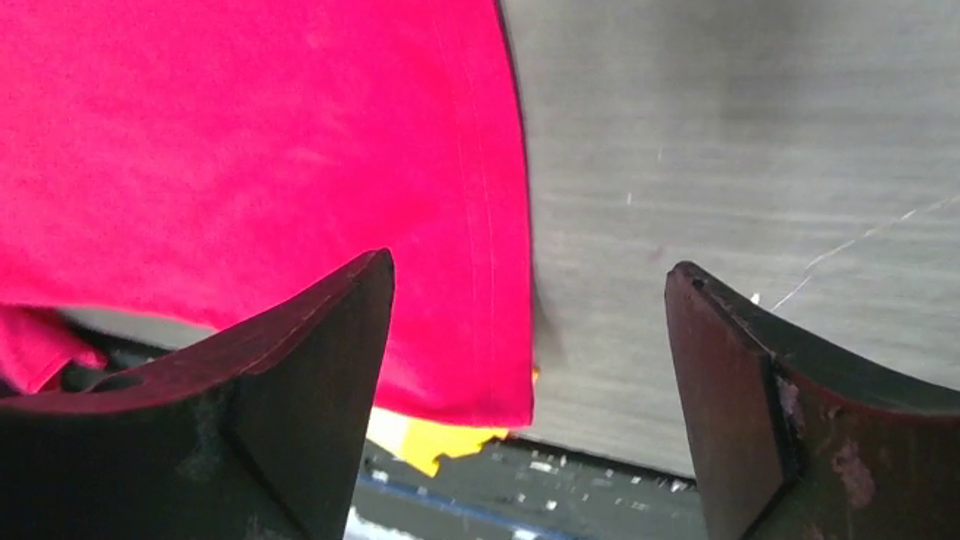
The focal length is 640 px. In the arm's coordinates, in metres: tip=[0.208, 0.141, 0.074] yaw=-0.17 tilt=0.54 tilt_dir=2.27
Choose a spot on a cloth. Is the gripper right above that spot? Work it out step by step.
Cloth: at (218, 104)
Going straight down, the gripper lands at: (615, 150)
Offset right in the picture ~ -0.168 m
Offset up in the picture ~ -0.012 m (as if seen from straight overhead; perspective puts the point's pixel above the landing spot)
Picture right, in the arm's axes = (cos(yaw), sin(yaw)) = (cos(-0.17), sin(-0.17)) = (0.986, -0.169)
Picture up, in the arm's axes = (-sin(yaw), cos(yaw)) = (0.169, 0.986)
Move = offset right * picture right + offset up * picture up = -0.168 * (0.986, -0.169) + (-0.012) * (0.169, 0.986) = (-0.168, 0.017) m
New position = tip + move = (0.208, 0.141) + (-0.168, 0.017) = (0.040, 0.158) m
Distance to move = sqrt((-0.168)**2 + 0.017**2) = 0.169 m
Lined up (within 0.02 m)? 0.169 >= 0.02, so no
